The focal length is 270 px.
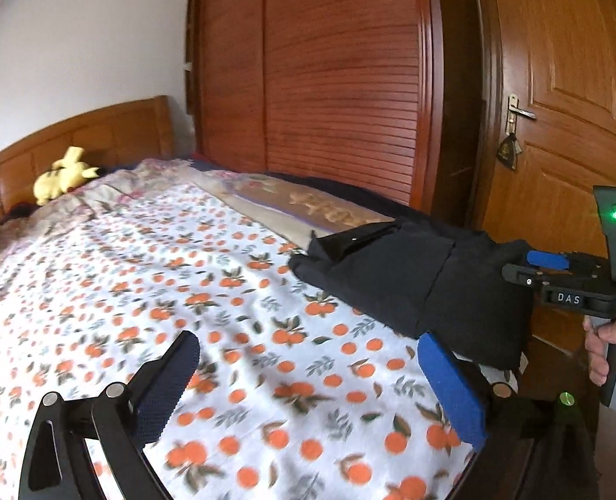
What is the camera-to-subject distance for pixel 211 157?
1.51m

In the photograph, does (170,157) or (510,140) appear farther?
(170,157)

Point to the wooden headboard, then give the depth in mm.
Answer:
(93,139), 1232 mm

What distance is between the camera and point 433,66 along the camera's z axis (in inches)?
18.95

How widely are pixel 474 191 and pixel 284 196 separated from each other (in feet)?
2.77

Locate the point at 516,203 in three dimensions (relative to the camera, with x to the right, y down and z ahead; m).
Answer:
(0.876, -0.203, 0.863)

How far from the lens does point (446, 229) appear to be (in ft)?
1.22

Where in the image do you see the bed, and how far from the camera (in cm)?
[137, 296], 42.7 cm

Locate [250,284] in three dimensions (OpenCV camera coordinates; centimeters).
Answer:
(-10.1, 5.9, 45.8)

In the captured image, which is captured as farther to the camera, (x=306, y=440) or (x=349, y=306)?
(x=349, y=306)

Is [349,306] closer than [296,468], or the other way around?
[296,468]

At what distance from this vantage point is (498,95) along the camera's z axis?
2.452 feet

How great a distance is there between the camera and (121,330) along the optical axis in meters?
0.35

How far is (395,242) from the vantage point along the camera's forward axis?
36.3 cm

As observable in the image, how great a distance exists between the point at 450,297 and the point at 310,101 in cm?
79.2

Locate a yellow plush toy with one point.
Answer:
(65, 174)

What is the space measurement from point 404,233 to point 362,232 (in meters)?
0.07

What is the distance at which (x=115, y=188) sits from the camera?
3.703ft

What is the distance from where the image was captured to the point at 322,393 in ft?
0.85

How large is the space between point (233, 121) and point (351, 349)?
1.25 meters
